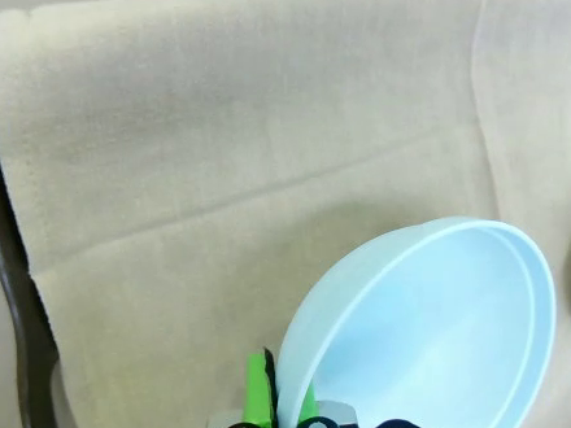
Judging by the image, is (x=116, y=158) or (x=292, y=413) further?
(x=116, y=158)

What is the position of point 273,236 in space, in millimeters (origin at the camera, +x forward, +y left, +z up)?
(175, 4, -8)

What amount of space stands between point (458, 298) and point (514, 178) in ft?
0.330

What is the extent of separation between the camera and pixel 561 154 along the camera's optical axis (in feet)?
0.801

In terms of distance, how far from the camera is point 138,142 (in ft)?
0.499

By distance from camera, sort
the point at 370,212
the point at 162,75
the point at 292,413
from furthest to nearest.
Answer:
the point at 370,212
the point at 162,75
the point at 292,413

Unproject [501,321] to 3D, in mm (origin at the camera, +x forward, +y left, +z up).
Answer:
(166, -84, -41)

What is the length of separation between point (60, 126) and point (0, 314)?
0.229 feet

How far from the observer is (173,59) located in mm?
148

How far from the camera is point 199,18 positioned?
0.496 feet

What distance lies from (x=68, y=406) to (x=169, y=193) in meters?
0.086

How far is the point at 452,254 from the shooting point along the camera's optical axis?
0.506 ft

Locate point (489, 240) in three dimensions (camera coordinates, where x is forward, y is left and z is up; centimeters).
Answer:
(15.2, -7.1, -0.9)

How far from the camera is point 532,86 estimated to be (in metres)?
0.233

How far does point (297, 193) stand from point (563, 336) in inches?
8.14

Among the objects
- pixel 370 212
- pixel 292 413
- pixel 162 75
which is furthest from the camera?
pixel 370 212

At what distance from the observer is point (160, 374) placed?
15.9 cm

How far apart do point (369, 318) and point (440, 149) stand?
0.307 feet

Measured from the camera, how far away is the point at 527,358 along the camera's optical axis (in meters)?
0.168

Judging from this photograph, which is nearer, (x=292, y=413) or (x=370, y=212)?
(x=292, y=413)

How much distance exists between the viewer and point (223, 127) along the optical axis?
6.50 inches
